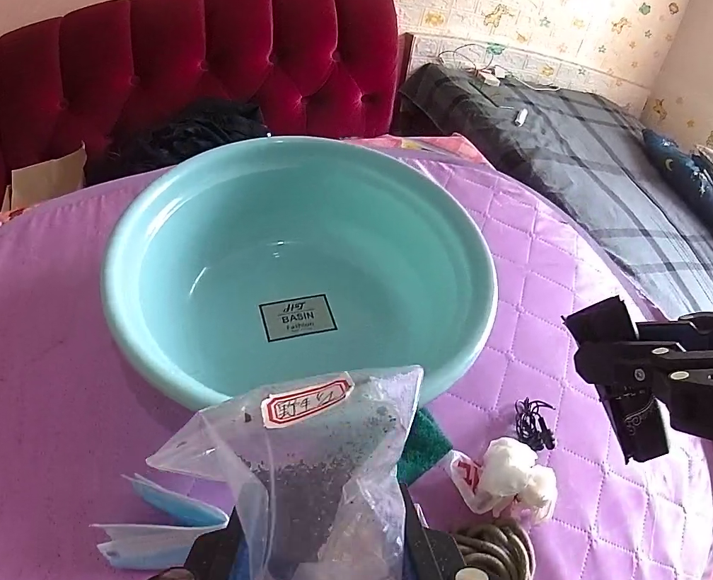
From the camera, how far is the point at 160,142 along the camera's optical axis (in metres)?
0.884

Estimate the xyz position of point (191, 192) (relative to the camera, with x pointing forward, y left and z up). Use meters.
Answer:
(0.340, 0.134, 0.086)

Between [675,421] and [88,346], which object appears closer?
[675,421]

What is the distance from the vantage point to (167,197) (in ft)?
1.048

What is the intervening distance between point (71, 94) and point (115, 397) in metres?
0.959

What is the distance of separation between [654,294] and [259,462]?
1.029m

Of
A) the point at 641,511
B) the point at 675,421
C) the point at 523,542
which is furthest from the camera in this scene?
the point at 641,511

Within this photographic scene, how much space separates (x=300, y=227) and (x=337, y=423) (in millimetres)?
326

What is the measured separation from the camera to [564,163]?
1.126m

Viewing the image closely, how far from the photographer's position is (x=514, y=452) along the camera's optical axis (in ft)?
0.869

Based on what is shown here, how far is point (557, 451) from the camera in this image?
316 mm

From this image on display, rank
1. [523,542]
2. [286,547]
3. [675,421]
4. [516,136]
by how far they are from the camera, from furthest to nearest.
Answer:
1. [516,136]
2. [523,542]
3. [675,421]
4. [286,547]

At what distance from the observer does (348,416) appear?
0.096m

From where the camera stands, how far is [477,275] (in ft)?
1.003

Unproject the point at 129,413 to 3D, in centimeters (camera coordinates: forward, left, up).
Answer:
(28.5, 17.0, -8.6)

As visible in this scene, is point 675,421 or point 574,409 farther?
point 574,409

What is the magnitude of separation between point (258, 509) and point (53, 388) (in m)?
0.297

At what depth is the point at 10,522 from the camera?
205mm

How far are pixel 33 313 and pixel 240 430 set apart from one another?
0.350 meters

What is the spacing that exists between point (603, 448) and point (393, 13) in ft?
4.012

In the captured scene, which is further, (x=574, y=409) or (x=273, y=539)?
(x=574, y=409)

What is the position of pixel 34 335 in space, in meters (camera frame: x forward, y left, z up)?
(0.308, 0.283, -0.025)

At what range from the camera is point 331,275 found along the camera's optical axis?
1.303 ft
